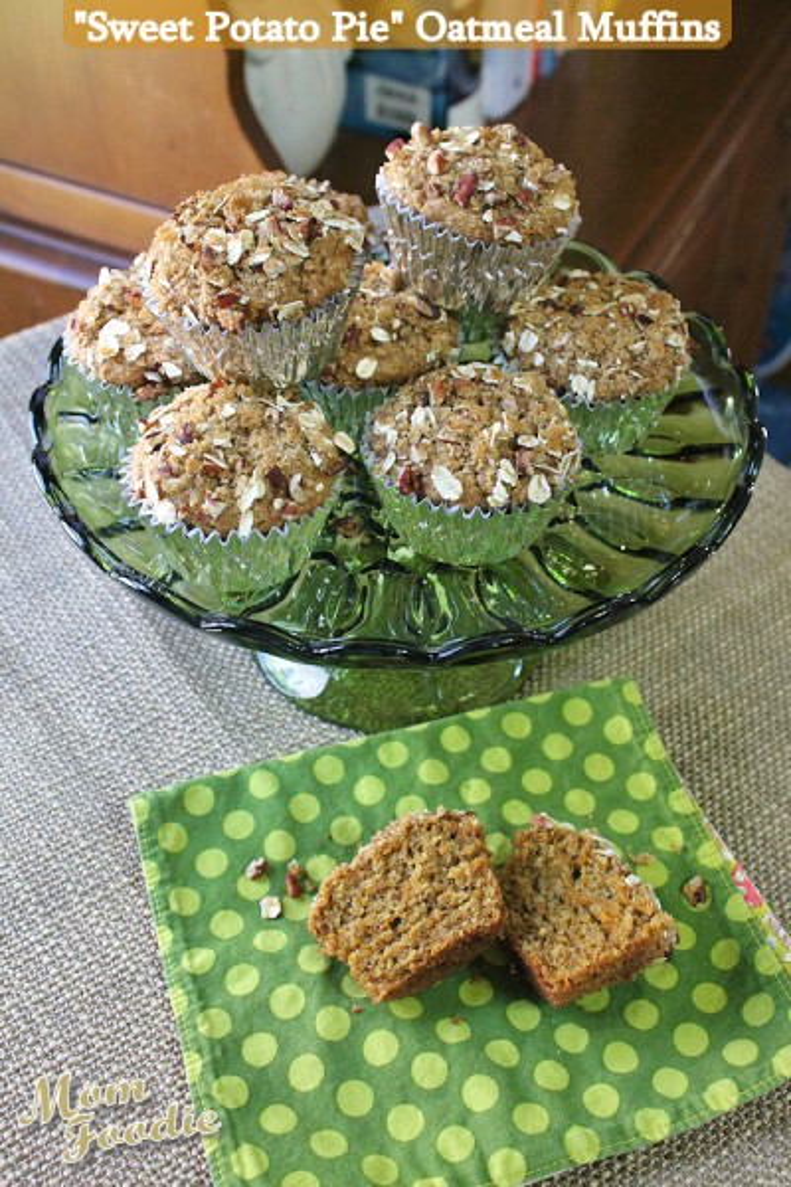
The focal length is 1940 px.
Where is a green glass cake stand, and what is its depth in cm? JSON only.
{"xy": [406, 600], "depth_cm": 65.5}
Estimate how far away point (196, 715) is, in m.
0.690
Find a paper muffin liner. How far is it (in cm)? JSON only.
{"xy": [263, 341], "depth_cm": 65.7}
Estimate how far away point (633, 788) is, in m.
0.651
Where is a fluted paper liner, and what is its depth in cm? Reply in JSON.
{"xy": [236, 550], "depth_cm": 63.1}
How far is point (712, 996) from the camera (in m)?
0.601
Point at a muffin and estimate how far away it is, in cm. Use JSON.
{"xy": [258, 275], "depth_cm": 65.1}
